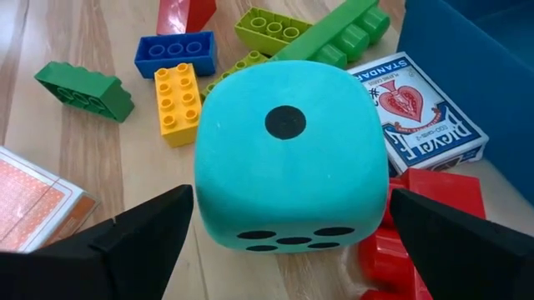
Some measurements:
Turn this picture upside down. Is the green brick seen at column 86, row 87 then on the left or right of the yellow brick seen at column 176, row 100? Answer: Right.
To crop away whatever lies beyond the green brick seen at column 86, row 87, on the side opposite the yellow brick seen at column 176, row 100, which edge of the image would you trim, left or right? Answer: Left.
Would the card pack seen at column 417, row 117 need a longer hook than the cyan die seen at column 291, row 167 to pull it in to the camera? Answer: Yes.
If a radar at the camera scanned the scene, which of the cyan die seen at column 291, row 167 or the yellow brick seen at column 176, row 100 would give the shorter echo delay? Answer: The cyan die.
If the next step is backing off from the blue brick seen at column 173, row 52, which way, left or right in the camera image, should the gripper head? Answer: Right.
